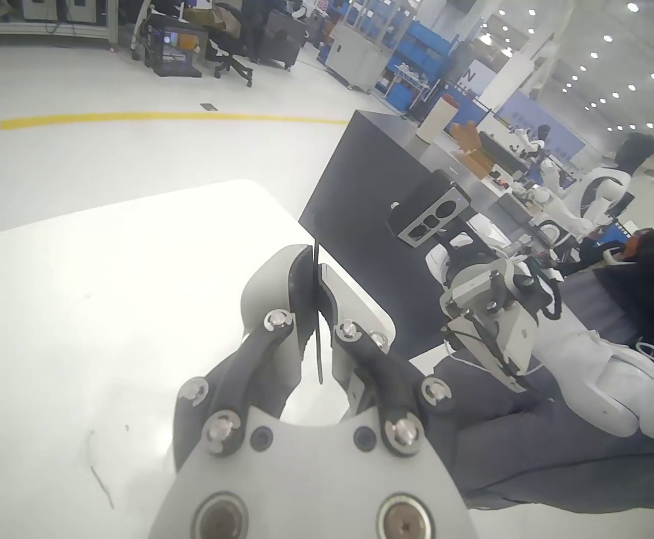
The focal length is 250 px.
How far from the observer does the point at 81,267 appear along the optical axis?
378mm

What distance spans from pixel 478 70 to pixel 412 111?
1576mm

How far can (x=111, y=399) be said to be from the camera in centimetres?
30.4

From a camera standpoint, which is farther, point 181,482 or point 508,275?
point 508,275

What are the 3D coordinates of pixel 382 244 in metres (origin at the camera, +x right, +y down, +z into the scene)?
(0.221, -0.085, 0.832)

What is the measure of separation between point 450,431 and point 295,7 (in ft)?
16.500

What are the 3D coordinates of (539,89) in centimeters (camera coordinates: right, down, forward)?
(450.8, -365.7, 450.4)

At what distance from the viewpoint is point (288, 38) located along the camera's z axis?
3.301 m

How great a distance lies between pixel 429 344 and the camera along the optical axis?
884 mm

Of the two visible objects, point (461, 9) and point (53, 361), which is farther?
point (461, 9)

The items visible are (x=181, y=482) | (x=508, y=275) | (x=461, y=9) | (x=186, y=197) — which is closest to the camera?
(x=181, y=482)

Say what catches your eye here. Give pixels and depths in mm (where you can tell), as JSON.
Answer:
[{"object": "thin dark scrap", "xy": [102, 485], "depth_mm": 253}, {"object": "strip", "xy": [319, 353]}]

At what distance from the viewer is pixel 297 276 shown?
116 mm

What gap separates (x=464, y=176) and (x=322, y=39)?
19.791 feet

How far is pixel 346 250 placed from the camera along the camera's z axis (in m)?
0.938

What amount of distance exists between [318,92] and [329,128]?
126.0 cm

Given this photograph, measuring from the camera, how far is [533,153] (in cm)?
336.6

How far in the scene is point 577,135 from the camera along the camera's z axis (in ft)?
13.659
